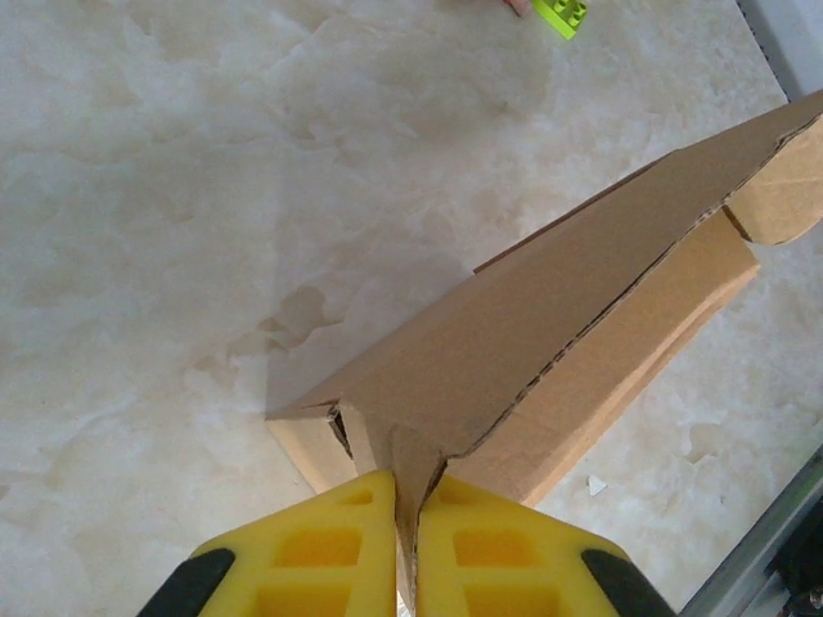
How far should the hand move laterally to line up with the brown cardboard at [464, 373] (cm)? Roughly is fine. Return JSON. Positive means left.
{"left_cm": -1}
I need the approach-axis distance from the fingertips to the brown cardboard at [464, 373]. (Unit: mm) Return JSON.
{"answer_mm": 13}
